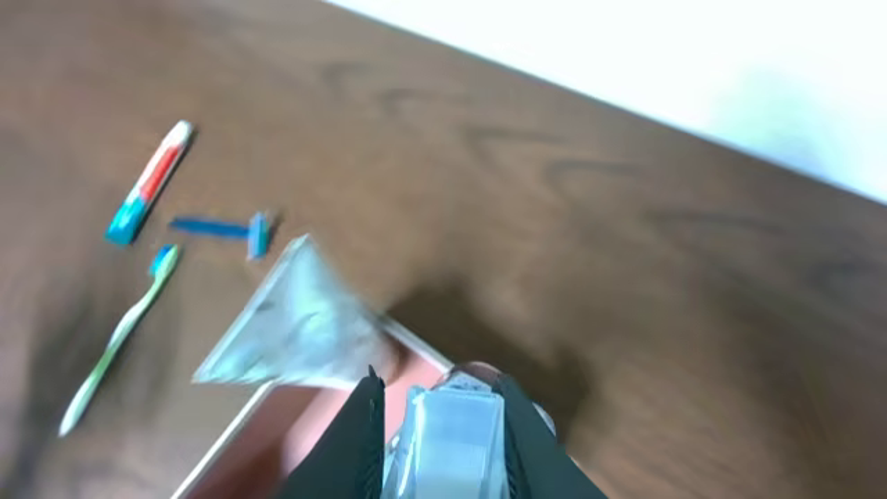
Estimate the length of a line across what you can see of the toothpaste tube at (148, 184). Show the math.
True size ≈ 15.1 cm
Edges: (115, 242), (185, 122)
Size in pixels = √((185 − 115)² + (242 − 122)²) = 139 px
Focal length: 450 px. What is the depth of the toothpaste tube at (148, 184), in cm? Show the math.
Depth = focal length × true size ÷ size in pixels = 450 × 15.1 ÷ 139 = 48.9 cm
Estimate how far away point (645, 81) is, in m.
0.416
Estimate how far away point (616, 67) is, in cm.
42.2
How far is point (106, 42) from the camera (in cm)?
60.6
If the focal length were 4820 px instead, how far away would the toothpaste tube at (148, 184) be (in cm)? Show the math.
Depth = focal length × true size ÷ size in pixels = 4820 × 15.1 ÷ 139 = 523.6 cm
